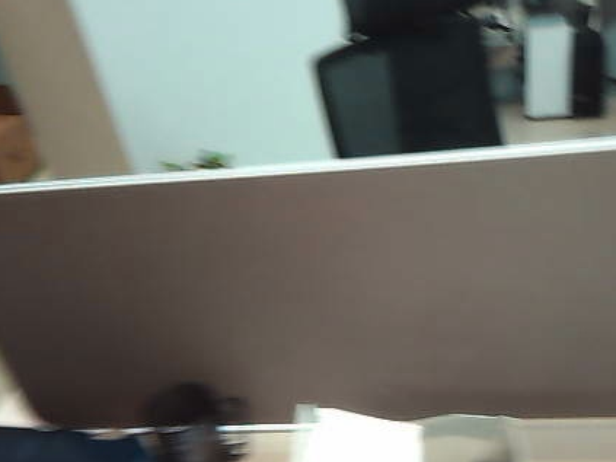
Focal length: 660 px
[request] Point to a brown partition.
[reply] x=412, y=284
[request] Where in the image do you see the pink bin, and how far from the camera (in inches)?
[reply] I can't spot any pink bin.
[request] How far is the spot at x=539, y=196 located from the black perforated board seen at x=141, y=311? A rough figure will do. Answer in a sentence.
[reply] No black perforated board in view, so I can't say.
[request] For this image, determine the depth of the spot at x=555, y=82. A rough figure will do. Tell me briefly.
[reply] Roughly 121 in from the viewpoint.
